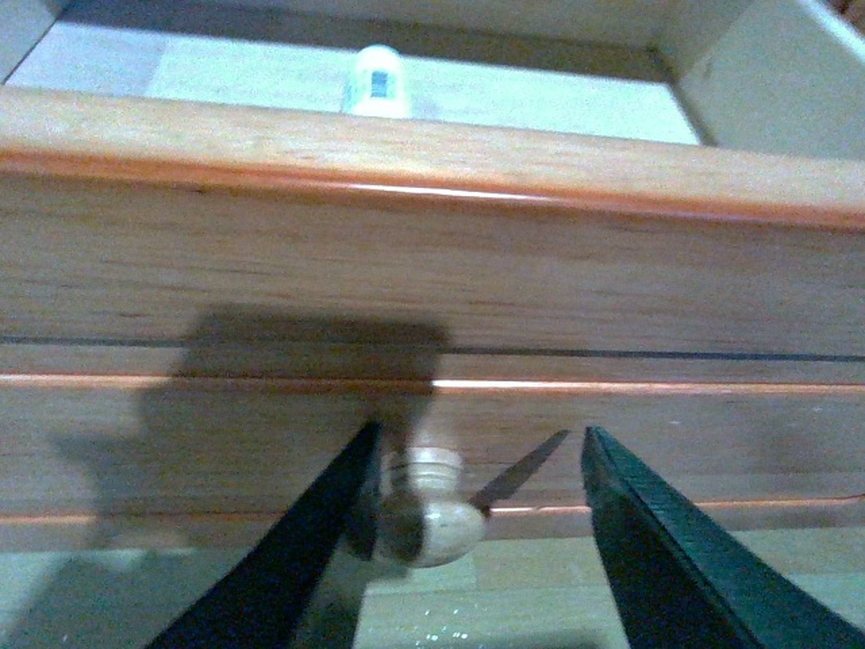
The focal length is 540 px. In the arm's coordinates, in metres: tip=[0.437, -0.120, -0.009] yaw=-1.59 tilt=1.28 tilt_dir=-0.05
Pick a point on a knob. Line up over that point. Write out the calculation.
Knob: pixel (426, 503)
Spot straight below the gripper: (479, 445)
Gap right in the picture ≈ -0.008 m
Gap up in the picture ≈ -0.007 m
Picture right, in the arm's axes = (cos(yaw), sin(yaw)) = (cos(-1.59), sin(-1.59)) = (-0.019, -1.000)
Picture up, in the arm's axes = (-sin(yaw), cos(yaw)) = (1.000, -0.019)
Move = gap right × picture right + gap up × picture up = -0.008 × (-0.019, -1.000) + (-0.007) × (1.000, -0.019) = (-0.007, 0.008) m
New position = tip + move = (0.437, -0.120) + (-0.007, 0.008) = (0.430, -0.112) m
Length of the move = √((-0.007)² + 0.008²) = 0.011 m
Lined up before moving (within 0.02 m)? 0.011 < 0.02, so yes
